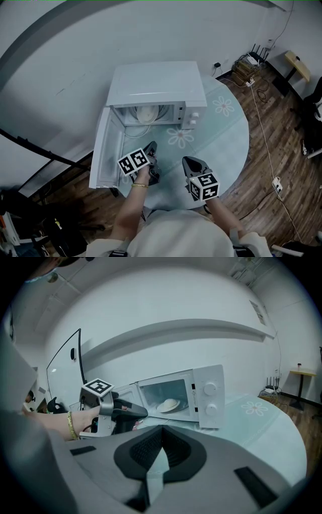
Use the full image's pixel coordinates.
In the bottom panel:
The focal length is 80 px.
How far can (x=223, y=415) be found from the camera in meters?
0.22

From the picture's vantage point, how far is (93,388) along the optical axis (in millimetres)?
153

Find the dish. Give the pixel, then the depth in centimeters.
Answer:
[168, 405], 44.7 centimeters

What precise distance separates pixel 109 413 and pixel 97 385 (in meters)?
0.09

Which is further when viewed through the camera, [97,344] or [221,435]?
[97,344]

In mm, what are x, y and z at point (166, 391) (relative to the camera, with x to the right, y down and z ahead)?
(39, 45, 667)

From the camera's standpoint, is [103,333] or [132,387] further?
[103,333]

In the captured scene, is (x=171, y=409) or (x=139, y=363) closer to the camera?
(x=171, y=409)

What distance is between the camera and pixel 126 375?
78.8 centimetres

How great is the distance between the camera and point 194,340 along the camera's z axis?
0.75 m

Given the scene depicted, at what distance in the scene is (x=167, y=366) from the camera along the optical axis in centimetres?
78.4

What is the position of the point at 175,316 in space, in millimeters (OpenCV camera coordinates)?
(132, -658, 566)

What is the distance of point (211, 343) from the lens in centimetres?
75.1

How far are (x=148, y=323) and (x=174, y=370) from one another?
0.54 meters

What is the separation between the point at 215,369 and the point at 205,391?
0.07 metres

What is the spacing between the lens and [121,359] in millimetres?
761

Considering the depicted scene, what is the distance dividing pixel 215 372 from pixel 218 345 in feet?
2.95

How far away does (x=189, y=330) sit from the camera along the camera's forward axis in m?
0.73
